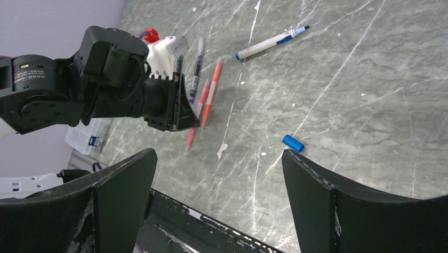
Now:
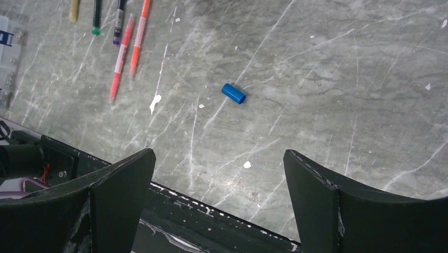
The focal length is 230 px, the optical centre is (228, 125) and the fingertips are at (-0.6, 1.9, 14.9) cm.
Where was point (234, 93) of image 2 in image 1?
[293, 142]
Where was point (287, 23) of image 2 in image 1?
[338, 84]
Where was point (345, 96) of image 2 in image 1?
[401, 146]
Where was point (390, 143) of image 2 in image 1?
out of view
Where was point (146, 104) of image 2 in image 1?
[214, 151]
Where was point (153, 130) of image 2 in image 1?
[220, 174]
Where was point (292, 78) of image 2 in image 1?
[346, 130]
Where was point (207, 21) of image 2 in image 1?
[268, 84]
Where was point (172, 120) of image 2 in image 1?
[237, 166]
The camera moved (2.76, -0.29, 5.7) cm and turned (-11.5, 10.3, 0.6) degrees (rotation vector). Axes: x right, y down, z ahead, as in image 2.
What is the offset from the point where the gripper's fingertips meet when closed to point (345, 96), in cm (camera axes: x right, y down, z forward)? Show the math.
Same point in image 1: (401, 146)
Lens distortion: small
Without the rotation = (401, 146) rotated by (11.5, -10.3, -0.6) degrees = (344, 98)
Parallax in y = 98 - 96 = 2 px, too small to triangulate
Depth by eye ~ 26.6 cm
Right of the camera ~ 13.7 cm
Down from the camera ~ -3.4 cm
Offset = (right, down, depth) - fingertips = (13.7, -3.4, 26.6) - (-0.6, 1.9, 14.9) = (14.3, -5.3, 11.7) cm
Between the fingers? no
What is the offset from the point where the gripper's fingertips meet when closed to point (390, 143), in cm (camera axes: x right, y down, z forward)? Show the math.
Same point in image 1: out of view, so can't triangulate
Depth by eye ~ 24.9 cm
Right of the camera ~ 17.8 cm
Down from the camera ~ 2.0 cm
Offset = (right, down, depth) - fingertips = (17.8, 2.0, 24.9) - (-0.6, 1.9, 14.9) = (18.4, 0.1, 10.0) cm
Between the fingers? no
